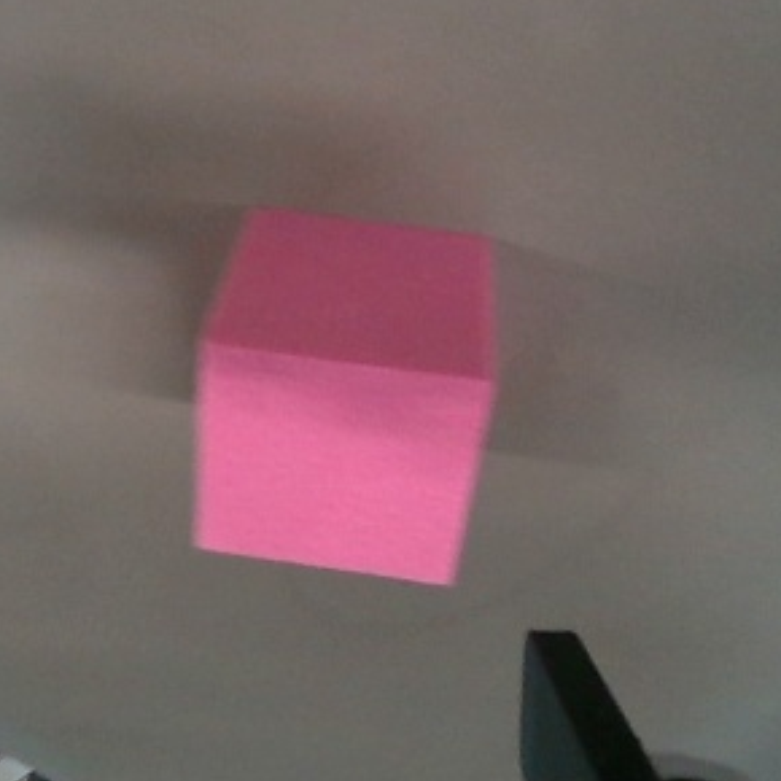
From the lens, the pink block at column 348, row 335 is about 0.213 metres away.
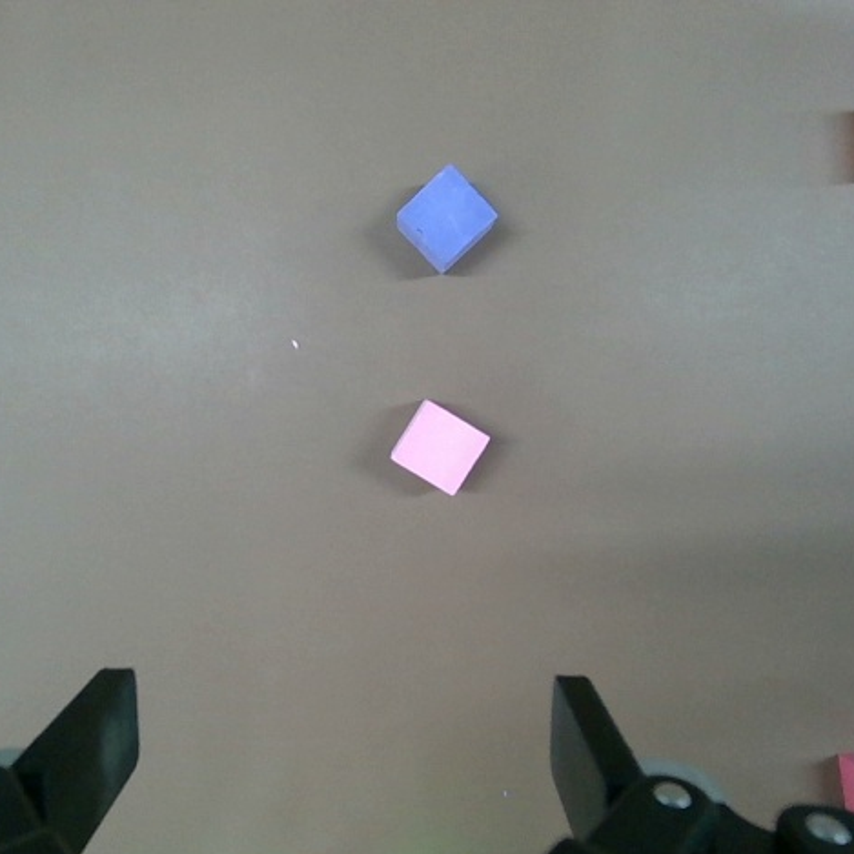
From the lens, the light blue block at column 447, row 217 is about 0.585 metres away.
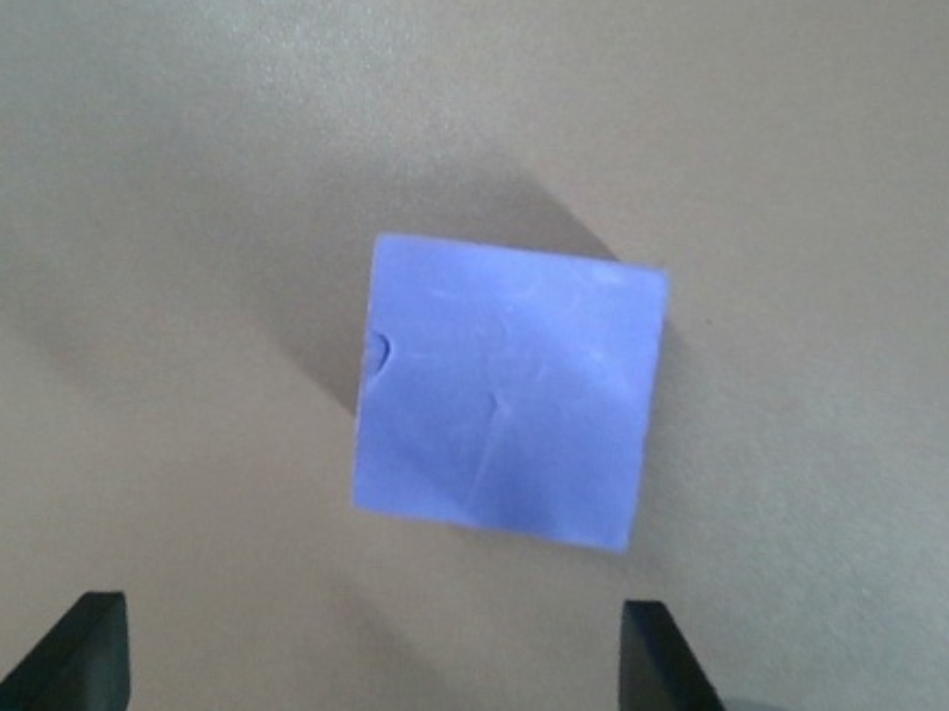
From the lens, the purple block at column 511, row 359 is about 0.175 metres away.
